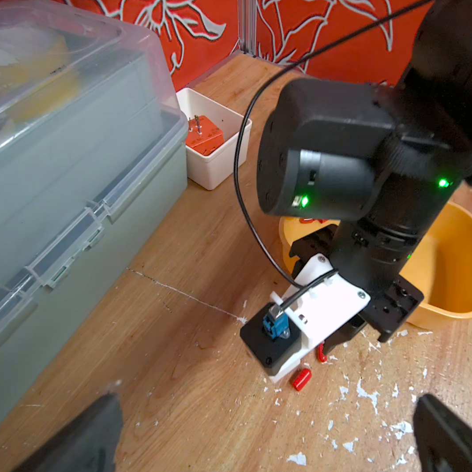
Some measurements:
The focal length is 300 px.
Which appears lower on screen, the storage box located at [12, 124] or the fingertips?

The fingertips are lower in the picture.

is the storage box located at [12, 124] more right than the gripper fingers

No.

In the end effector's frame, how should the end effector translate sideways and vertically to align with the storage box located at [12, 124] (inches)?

Move 7.3 in to the left and 2.4 in up.

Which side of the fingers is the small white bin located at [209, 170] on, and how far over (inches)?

Around 3.0 in to the left.

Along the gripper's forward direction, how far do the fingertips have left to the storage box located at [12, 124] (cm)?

16.9 cm from the fingertips.

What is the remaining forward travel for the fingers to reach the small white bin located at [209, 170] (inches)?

14.3 in in the pointing direction.

